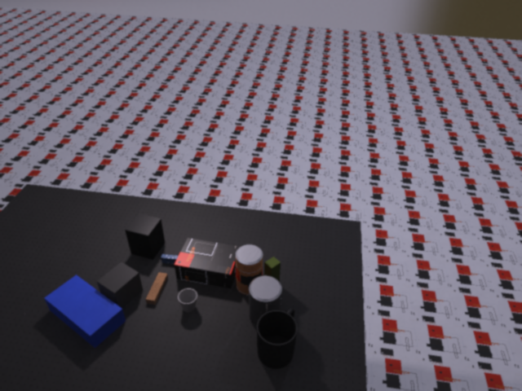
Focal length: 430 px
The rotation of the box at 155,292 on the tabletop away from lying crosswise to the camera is 79°.
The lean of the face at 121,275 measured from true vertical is 90°.
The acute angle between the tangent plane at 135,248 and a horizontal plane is 90°.
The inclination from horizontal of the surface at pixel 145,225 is 0°.
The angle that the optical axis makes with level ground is 39°.
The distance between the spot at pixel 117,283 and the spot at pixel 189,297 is 17 centimeters.
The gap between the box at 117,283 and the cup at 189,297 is 11 centimeters.
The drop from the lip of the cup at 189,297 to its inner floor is 4 centimeters.
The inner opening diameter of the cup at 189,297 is 4 centimeters.
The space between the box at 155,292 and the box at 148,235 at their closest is 6 centimeters.
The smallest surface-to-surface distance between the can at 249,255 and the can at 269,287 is 3 centimeters.
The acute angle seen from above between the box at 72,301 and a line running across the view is 36°.
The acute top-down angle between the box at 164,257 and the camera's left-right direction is 7°.
